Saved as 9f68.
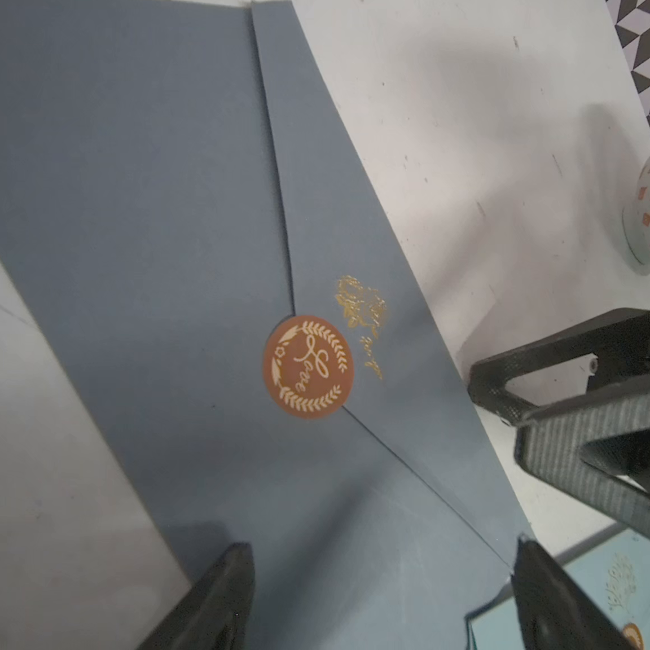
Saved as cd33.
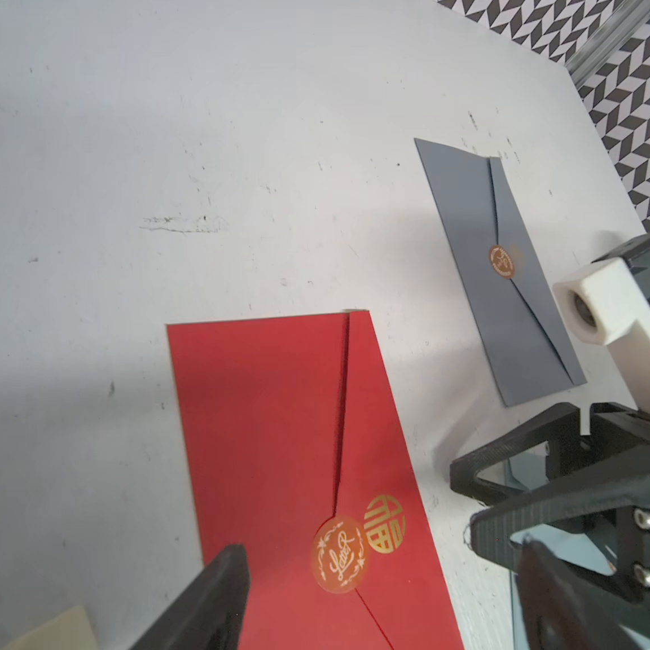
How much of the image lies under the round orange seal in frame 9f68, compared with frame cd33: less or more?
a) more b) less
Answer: a
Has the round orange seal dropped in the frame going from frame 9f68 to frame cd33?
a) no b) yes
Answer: b
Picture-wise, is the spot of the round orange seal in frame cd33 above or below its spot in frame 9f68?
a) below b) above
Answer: a
